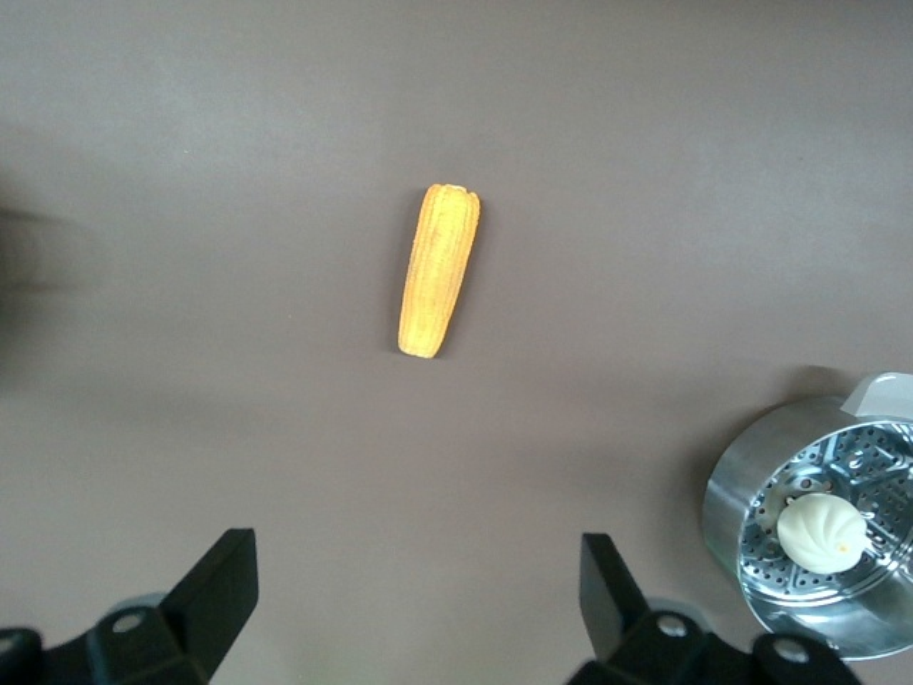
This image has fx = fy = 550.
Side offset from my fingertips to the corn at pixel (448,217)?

Right 0.4 cm

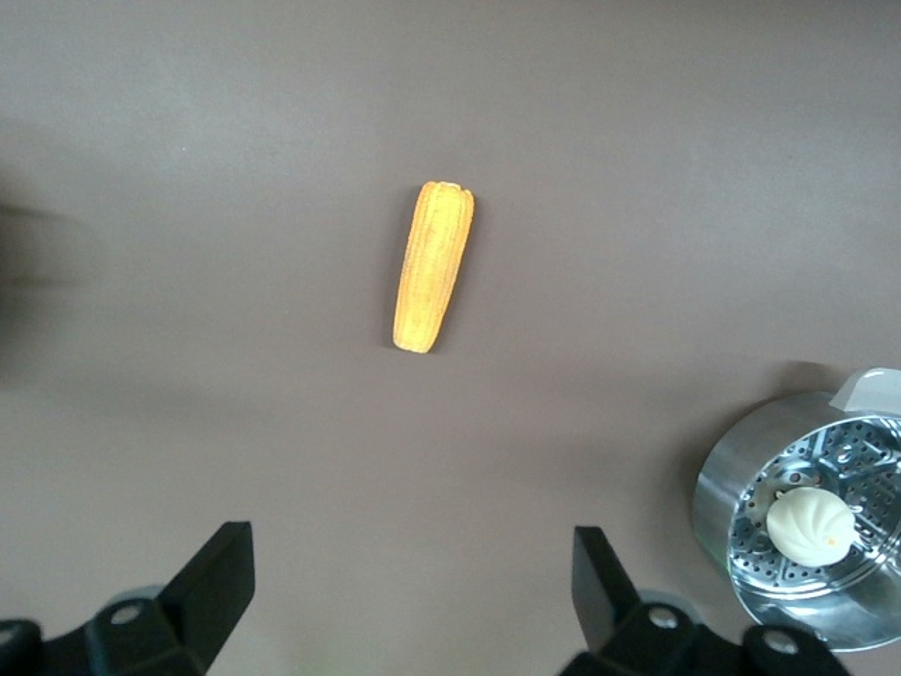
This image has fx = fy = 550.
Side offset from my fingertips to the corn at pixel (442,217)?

Right 0.4 cm

